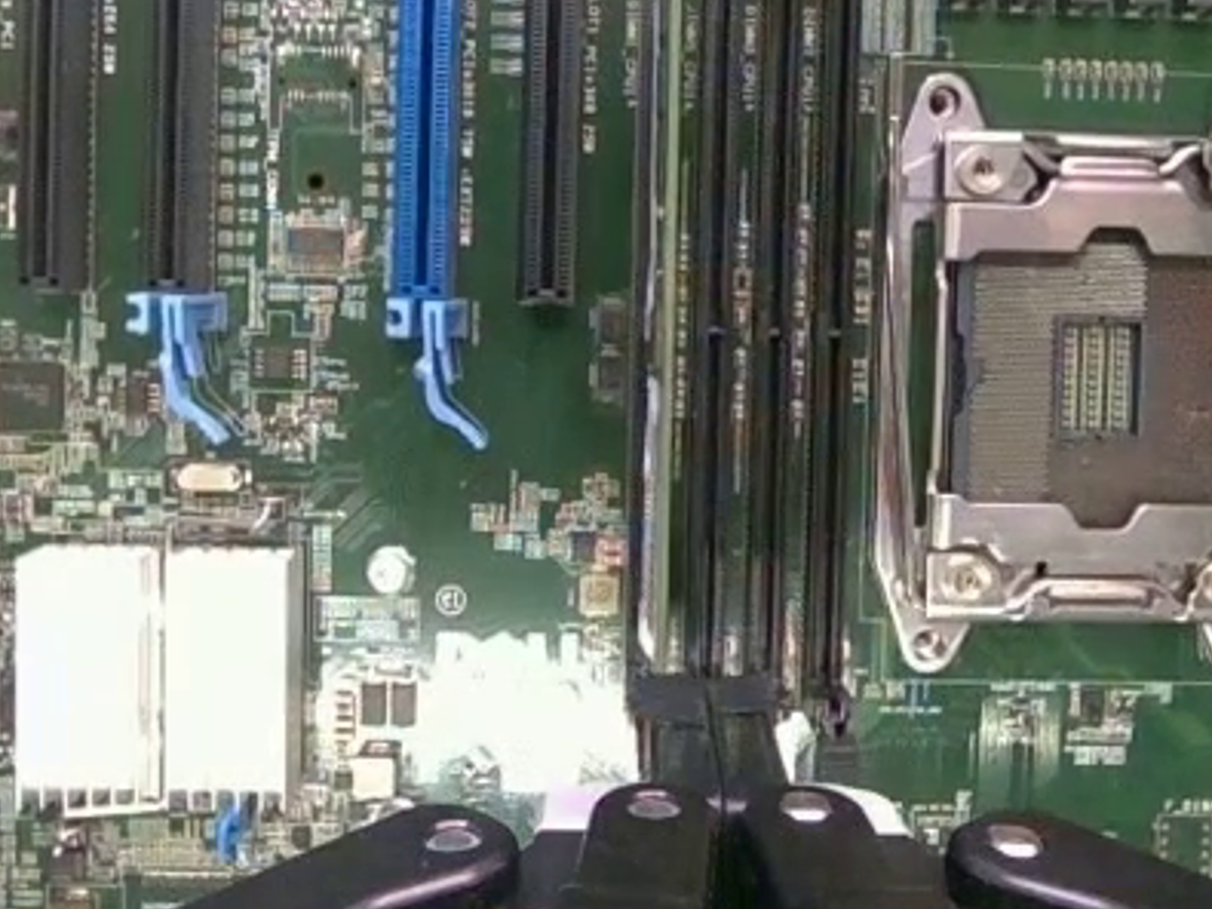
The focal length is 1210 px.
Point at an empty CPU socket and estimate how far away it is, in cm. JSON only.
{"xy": [1103, 373], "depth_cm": 20.9}
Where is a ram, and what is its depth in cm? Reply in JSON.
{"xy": [664, 259], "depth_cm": 20.5}
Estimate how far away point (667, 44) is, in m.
0.199
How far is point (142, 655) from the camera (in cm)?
19.6
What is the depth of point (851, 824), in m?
0.106
